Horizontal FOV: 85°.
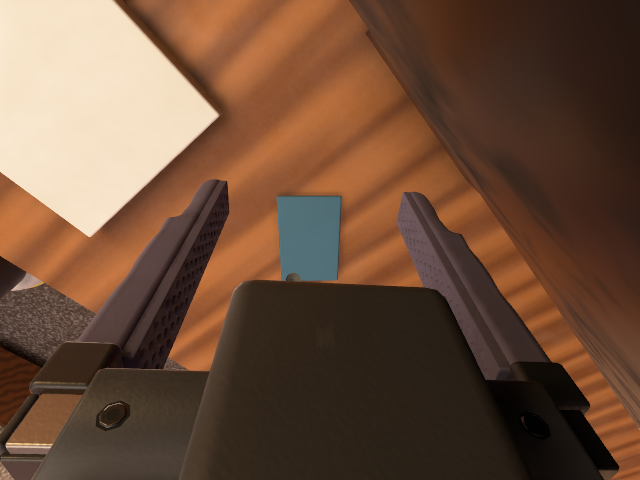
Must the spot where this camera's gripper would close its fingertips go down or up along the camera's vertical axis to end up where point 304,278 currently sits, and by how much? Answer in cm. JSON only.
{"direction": "down", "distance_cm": 5.5}

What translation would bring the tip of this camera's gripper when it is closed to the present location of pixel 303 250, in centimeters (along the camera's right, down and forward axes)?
(-1.3, 2.8, 15.6)

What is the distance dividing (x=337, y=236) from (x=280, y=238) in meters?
0.05

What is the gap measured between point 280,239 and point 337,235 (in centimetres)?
5.1

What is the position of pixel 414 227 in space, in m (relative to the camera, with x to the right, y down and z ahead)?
(0.039, -0.005, 0.145)

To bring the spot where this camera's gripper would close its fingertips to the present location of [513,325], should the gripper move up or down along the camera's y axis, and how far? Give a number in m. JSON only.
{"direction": "down", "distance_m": 0.040}

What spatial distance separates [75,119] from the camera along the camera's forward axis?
0.25m

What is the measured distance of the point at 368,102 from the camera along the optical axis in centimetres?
26.1

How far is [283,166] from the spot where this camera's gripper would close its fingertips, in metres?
0.13

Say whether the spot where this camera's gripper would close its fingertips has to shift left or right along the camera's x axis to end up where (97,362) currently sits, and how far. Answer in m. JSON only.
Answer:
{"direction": "left", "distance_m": 0.042}

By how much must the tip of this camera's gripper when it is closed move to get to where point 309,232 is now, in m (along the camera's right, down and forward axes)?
(-0.007, 0.011, 0.147)

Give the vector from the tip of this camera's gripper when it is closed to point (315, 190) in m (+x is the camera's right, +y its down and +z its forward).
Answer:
(-0.002, -0.024, 0.129)

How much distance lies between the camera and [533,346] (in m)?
0.09

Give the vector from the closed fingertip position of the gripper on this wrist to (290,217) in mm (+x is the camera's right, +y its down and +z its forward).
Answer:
(-23, -2, 138)

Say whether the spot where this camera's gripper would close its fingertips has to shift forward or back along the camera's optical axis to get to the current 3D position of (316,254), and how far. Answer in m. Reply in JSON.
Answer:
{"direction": "forward", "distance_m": 0.159}

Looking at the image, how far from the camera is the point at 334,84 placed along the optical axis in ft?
0.83

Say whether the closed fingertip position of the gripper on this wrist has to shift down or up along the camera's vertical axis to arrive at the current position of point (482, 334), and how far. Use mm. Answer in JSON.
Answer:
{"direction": "down", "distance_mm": 42}

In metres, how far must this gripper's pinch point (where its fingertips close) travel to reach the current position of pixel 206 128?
0.13

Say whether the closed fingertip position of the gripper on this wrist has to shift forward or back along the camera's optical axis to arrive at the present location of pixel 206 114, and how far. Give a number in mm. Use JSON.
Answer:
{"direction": "forward", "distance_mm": 80}

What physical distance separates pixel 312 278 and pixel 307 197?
0.281 ft
